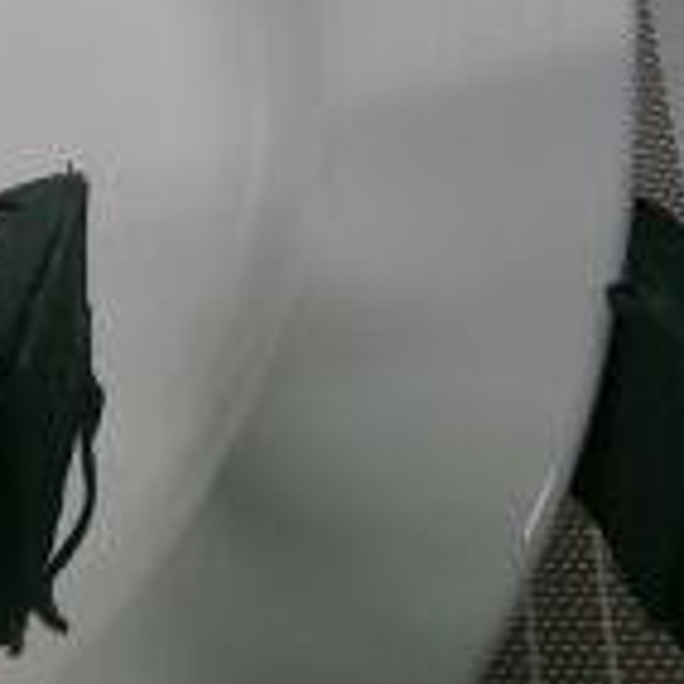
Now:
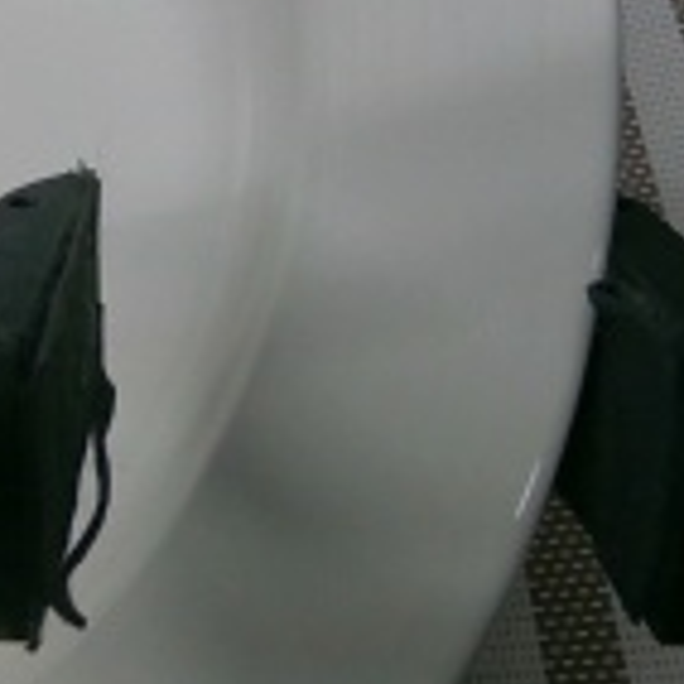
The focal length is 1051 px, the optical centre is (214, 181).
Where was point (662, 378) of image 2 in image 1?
on the gripper
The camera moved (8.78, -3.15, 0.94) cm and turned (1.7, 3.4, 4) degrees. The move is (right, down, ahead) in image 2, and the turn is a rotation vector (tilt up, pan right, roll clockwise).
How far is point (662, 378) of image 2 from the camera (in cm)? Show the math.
Match in image 1: it moves with the camera, so can't triangulate
Depth: about 7.3 cm
